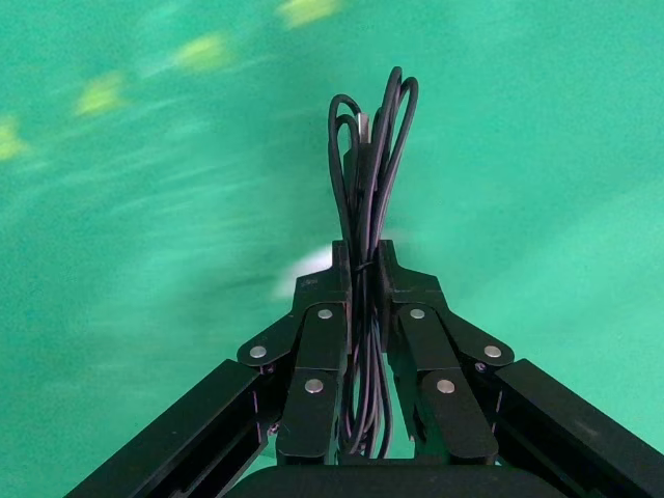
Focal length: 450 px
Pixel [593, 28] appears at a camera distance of 27 centimetres.
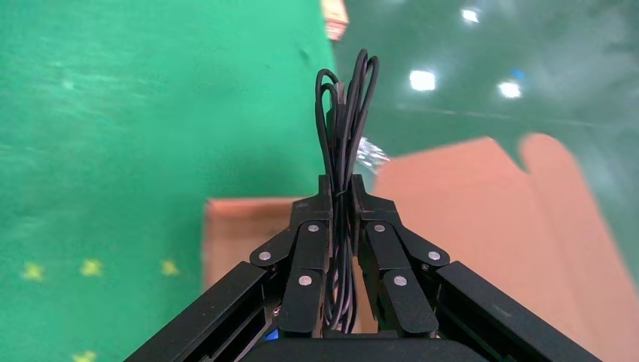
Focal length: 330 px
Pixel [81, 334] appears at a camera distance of 29 centimetres.
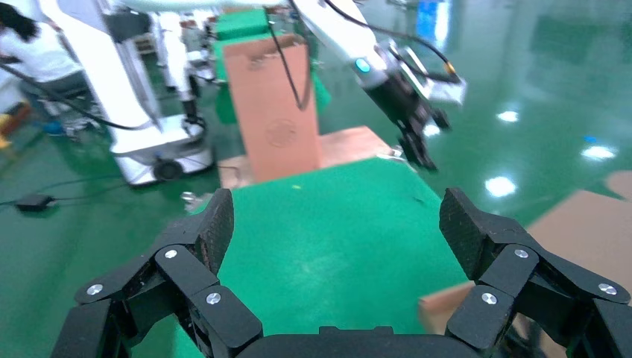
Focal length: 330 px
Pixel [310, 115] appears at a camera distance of 167 centimetres.
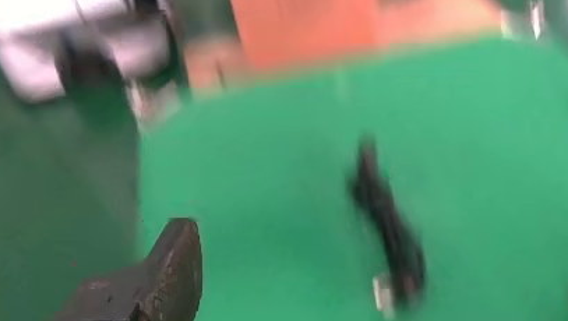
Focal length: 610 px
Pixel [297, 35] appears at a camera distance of 174 centimetres.
